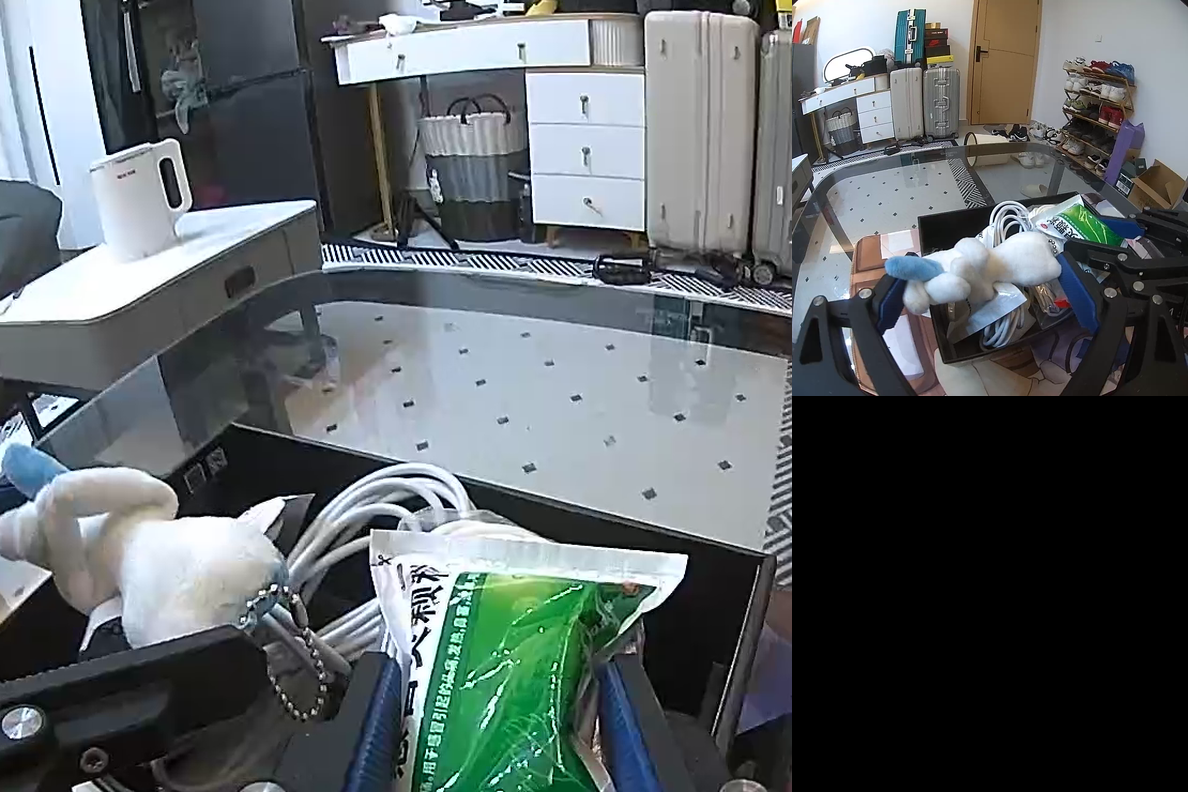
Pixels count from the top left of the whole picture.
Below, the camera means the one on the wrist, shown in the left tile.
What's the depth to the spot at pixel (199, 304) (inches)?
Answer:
44.1 inches.
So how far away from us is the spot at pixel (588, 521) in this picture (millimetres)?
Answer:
156 millimetres.
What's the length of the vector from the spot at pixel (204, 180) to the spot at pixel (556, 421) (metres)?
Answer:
2.537 metres.
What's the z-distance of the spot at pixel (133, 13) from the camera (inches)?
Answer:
93.0 inches.
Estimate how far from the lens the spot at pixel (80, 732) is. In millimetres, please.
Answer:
87 millimetres.
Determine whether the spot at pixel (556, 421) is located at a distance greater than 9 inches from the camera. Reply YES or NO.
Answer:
YES.
